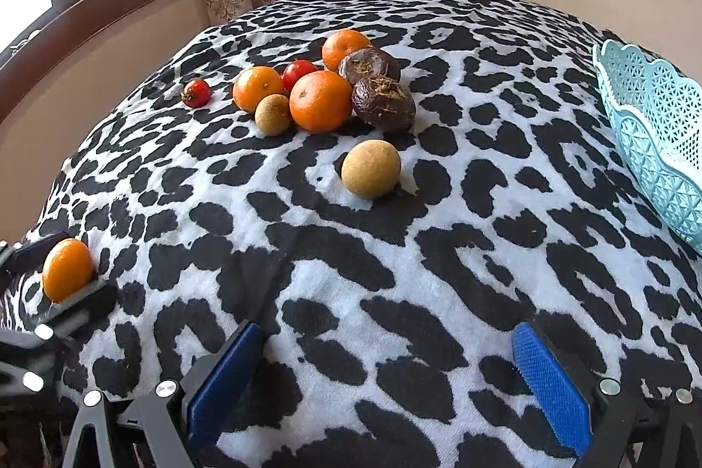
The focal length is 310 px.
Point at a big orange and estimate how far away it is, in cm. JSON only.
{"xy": [320, 101], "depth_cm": 15.8}
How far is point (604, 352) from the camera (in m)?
0.098
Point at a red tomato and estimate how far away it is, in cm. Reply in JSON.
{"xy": [301, 67], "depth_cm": 19.1}
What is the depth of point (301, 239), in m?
0.132
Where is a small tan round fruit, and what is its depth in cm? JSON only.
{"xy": [370, 168], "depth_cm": 13.4}
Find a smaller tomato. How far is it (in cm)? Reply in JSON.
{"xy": [196, 94], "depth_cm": 20.7}
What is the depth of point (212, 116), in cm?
20.2
